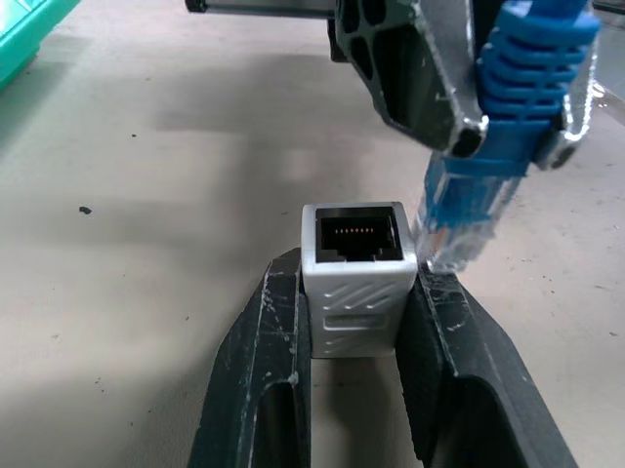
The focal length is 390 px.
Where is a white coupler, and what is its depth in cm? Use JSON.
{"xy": [354, 278], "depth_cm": 7.3}
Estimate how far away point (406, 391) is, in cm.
7.6
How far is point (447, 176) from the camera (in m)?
0.06
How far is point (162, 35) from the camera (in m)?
0.22
